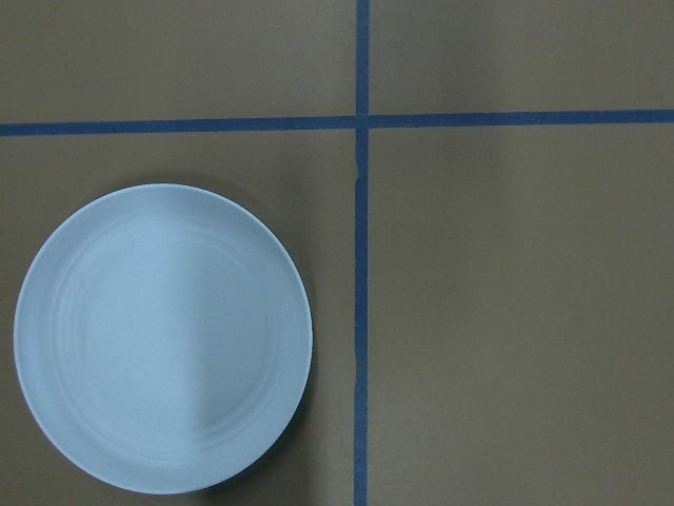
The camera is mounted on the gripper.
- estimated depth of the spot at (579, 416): 36.5 centimeters
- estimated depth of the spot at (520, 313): 37.0 centimeters
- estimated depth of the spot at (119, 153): 39.6 centimeters
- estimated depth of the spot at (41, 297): 37.7 centimeters
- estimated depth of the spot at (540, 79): 37.5 centimeters
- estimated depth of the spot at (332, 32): 38.7 centimeters
